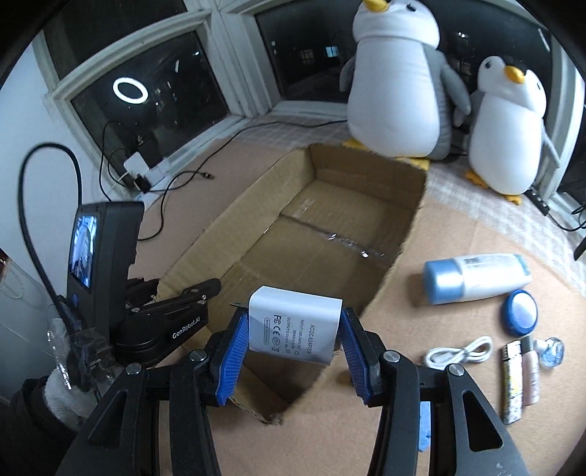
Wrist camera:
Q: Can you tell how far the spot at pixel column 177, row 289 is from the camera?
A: 20.8 cm
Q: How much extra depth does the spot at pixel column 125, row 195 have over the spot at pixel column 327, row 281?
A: 18.8 cm
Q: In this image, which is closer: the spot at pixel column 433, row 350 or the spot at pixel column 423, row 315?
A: the spot at pixel column 433, row 350
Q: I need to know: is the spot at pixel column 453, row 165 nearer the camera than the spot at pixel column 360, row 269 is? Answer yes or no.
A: no
